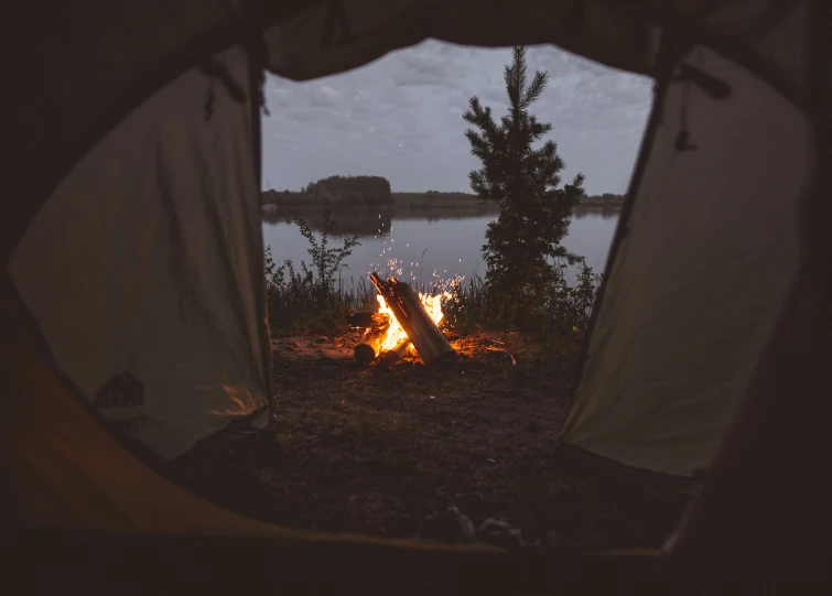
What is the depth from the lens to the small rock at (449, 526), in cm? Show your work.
Edges: (418, 528), (475, 531)
Actual size across the view: about 27.3 cm
Size in the image = sqrt((475 - 418)^2 + (531 - 528)^2) = 57 px
Focal length: about 490 px
Depth = focal length * actual size / size in the image = 490 * 27.3 / 57 = 234.7 cm
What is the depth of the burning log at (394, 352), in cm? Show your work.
Edges: (379, 364), (410, 343)
Actual size across the view: about 39.4 cm
Size in the image = sqrt((410 - 379)^2 + (364 - 343)^2) = 37 px
Depth = focal length * actual size / size in the image = 490 * 39.4 / 37 = 521.8 cm
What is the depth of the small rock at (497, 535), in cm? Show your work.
Edges: (477, 530), (524, 542)
Actual size across the view: about 22.1 cm
Size in the image = sqrt((524 - 477)^2 + (542 - 530)^2) = 49 px
Depth = focal length * actual size / size in the image = 490 * 22.1 / 49 = 221.0 cm
